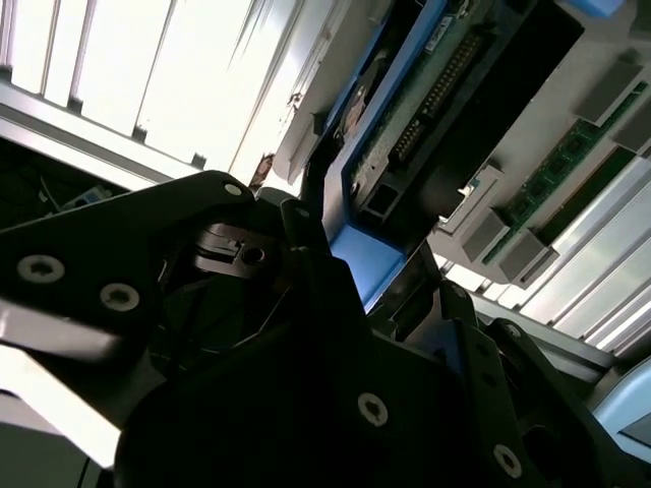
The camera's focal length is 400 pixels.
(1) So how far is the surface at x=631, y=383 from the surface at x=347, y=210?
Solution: That's roughly 36.9 centimeters.
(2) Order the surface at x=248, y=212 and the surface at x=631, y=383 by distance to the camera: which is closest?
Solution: That's the surface at x=248, y=212.
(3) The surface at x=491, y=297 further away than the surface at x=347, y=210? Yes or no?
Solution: yes
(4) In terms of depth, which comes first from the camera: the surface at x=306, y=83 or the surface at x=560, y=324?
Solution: That's the surface at x=306, y=83.
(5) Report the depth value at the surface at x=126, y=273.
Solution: 6.8 centimeters, roughly.
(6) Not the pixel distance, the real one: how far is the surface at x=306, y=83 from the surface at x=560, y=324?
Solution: The distance is about 29.6 centimeters.
